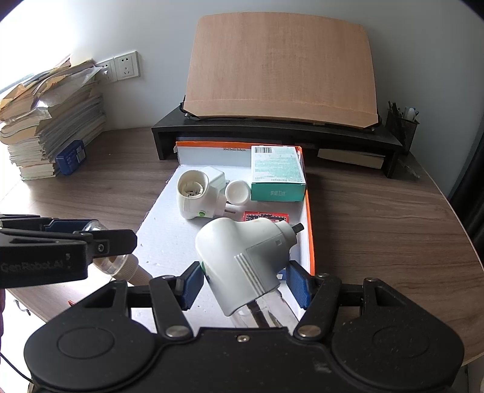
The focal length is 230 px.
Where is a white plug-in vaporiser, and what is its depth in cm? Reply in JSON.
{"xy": [200, 197], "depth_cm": 27.2}
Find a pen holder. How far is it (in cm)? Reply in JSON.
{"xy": [404, 133], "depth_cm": 43.5}
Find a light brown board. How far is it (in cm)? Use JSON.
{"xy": [256, 64], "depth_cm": 38.1}
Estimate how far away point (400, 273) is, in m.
0.233
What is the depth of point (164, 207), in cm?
33.3
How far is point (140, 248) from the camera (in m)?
0.275
